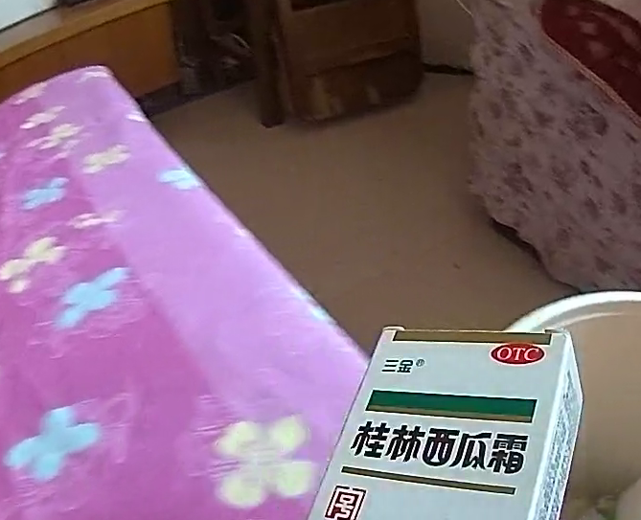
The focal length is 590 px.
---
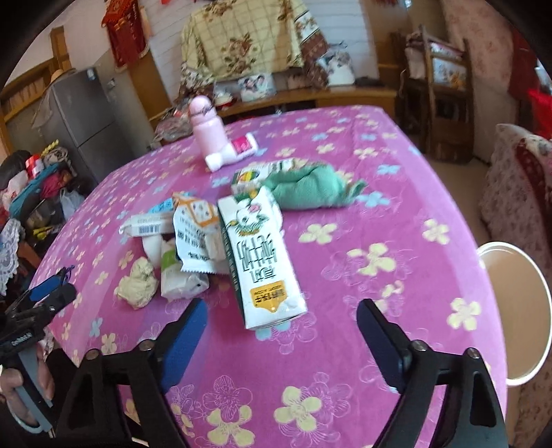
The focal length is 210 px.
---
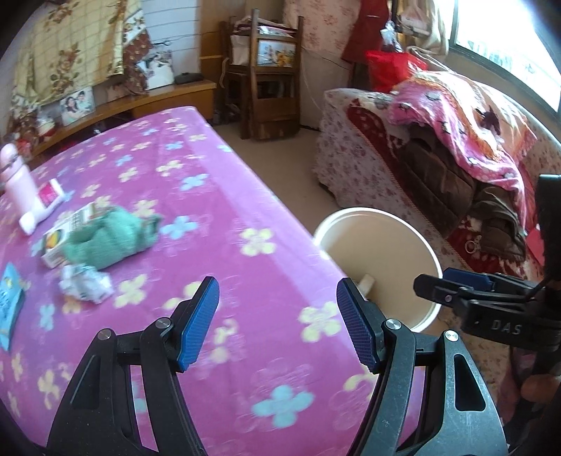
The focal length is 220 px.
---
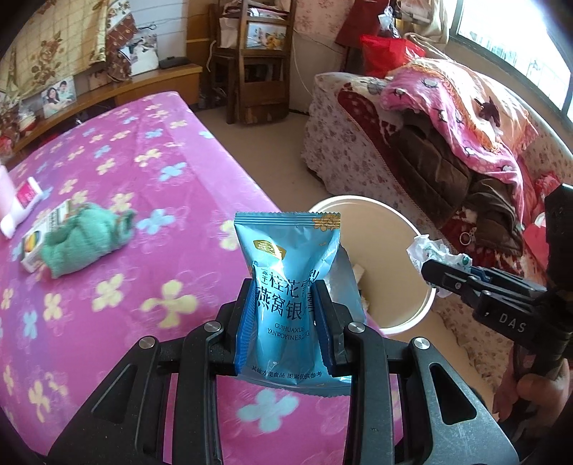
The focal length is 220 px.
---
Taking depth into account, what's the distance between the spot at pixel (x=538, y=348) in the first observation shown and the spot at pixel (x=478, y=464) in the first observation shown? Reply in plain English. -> The distance is about 3.0 cm.
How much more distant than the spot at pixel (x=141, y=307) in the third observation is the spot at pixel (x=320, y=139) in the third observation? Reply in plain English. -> It's 73.1 cm deeper.
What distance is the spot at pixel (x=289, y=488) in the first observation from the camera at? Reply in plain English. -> Roughly 19.4 cm.
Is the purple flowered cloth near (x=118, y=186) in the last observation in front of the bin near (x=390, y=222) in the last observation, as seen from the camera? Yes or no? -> yes
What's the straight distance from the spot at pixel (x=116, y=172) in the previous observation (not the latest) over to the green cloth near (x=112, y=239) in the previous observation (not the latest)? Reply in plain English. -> Somewhere around 22.6 cm.
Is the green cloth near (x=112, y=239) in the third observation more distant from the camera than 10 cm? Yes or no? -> yes
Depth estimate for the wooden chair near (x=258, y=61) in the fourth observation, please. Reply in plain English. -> Close to 103.3 cm.
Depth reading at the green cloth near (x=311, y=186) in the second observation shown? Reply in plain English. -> Looks like 24.1 cm.
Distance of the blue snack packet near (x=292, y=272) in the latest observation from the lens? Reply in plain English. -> The camera is 13.1 cm from the blue snack packet near (x=292, y=272) in the latest observation.
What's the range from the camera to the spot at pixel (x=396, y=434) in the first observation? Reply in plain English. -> About 12.2 cm.
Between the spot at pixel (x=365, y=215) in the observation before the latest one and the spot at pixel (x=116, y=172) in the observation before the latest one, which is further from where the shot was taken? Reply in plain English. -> The spot at pixel (x=365, y=215) in the observation before the latest one lies farther out.
